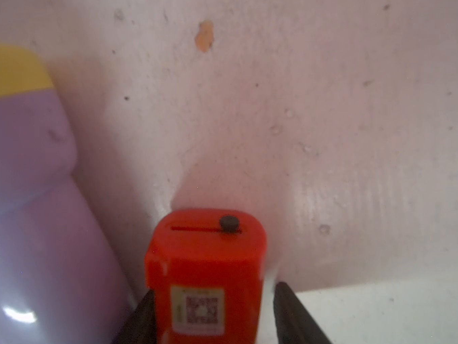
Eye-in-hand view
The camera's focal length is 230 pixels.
Input: From where this photo was taken, how far away is the white sticker?
[A] 7 centimetres [B] 3 centimetres
Output: A
